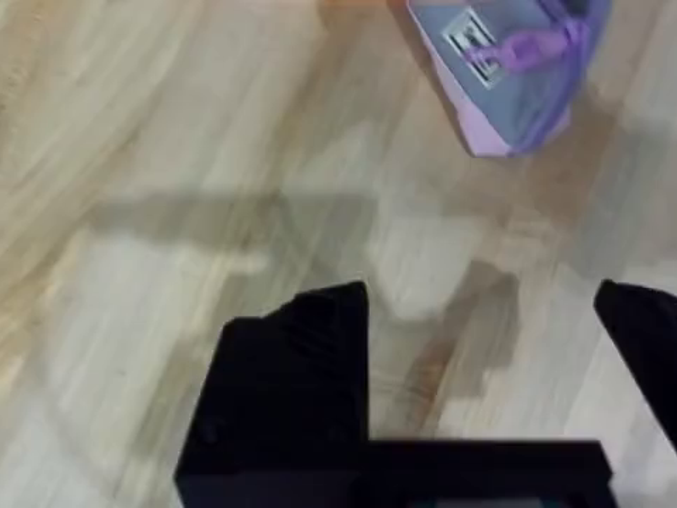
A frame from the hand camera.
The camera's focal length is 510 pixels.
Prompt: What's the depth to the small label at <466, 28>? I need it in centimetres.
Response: ~27.6 cm

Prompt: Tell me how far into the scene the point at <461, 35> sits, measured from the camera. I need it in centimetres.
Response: ~27.9 cm

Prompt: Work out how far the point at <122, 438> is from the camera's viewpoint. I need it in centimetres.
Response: ~29.7 cm

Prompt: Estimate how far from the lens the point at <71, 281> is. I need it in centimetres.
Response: ~29.7 cm

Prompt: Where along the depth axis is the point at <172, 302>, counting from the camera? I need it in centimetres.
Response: ~30.3 cm

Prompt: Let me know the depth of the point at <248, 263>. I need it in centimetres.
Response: ~31.0 cm

